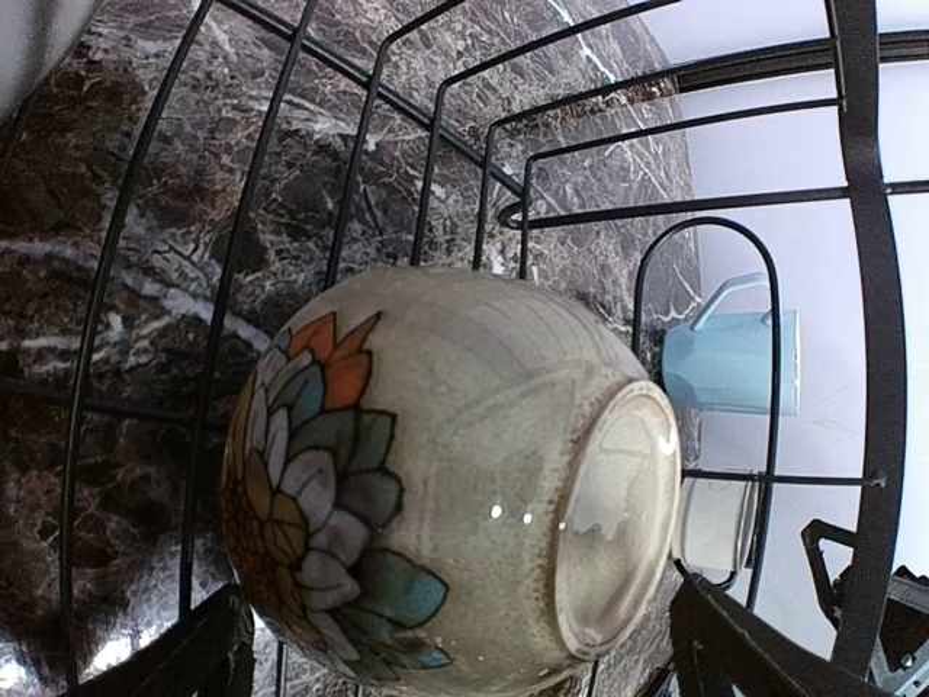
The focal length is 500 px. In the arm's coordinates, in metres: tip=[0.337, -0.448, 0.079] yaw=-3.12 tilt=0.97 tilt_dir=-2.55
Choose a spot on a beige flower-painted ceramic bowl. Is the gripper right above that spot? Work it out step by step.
Beige flower-painted ceramic bowl: pixel (436, 479)
Spot straight below the gripper: (464, 614)
Error right in the image: about -0.021 m
Error up in the image: about 0.035 m
Image right, in the arm's axes = (cos(yaw), sin(yaw)) = (cos(-3.12), sin(-3.12)) = (-1.000, -0.022)
Image up, in the arm's axes = (-sin(yaw), cos(yaw)) = (0.022, -1.000)
Move = error right * image right + error up * image up = -0.021 * (-1.000, -0.022) + 0.035 * (0.022, -1.000) = (0.022, -0.035) m
Goal = tip + move = (0.337, -0.448) + (0.022, -0.035) = (0.359, -0.483) m
Length of the move = sqrt(0.022^2 + (-0.035)^2) = 0.041 m
Lined up (within 0.02 m)? 0.041 >= 0.02, so no
